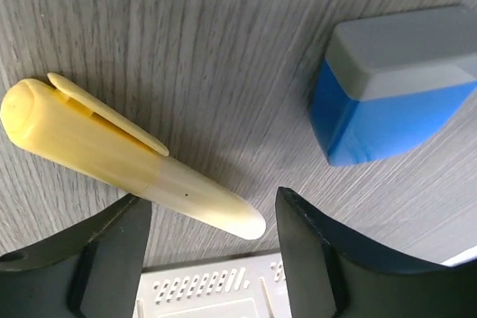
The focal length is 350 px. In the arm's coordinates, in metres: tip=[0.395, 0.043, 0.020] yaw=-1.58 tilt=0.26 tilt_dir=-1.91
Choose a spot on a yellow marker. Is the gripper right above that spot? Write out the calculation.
Yellow marker: at (59, 124)
Where the gripper would land: (210, 189)
Gap right in the image ≈ -0.038 m
Gap up in the image ≈ 0.069 m
Image right, in the arm's axes = (cos(yaw), sin(yaw)) = (cos(-1.58), sin(-1.58)) = (-0.009, -1.000)
Image up, in the arm's axes = (-sin(yaw), cos(yaw)) = (1.000, -0.009)
Move = gap right * image right + gap up * image up = -0.038 * (-0.009, -1.000) + 0.069 * (1.000, -0.009) = (0.069, 0.037) m
Goal = tip + move = (0.395, 0.043) + (0.069, 0.037) = (0.464, 0.080) m
Length of the move = sqrt(0.069^2 + 0.037^2) = 0.078 m
Lined up (within 0.02 m)? 0.078 >= 0.02, so no
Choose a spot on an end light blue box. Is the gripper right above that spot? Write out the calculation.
End light blue box: at (399, 72)
Where the gripper would land: (210, 189)
Gap right in the image ≈ 0.046 m
Gap up in the image ≈ 0.070 m
Image right, in the arm's axes = (cos(yaw), sin(yaw)) = (cos(-1.58), sin(-1.58)) = (-0.009, -1.000)
Image up, in the arm's axes = (-sin(yaw), cos(yaw)) = (1.000, -0.009)
Move = gap right * image right + gap up * image up = 0.046 * (-0.009, -1.000) + 0.070 * (1.000, -0.009) = (0.070, -0.047) m
Goal = tip + move = (0.395, 0.043) + (0.070, -0.047) = (0.465, -0.004) m
Length of the move = sqrt(0.070^2 + (-0.047)^2) = 0.084 m
Lined up (within 0.02 m)? 0.084 >= 0.02, so no
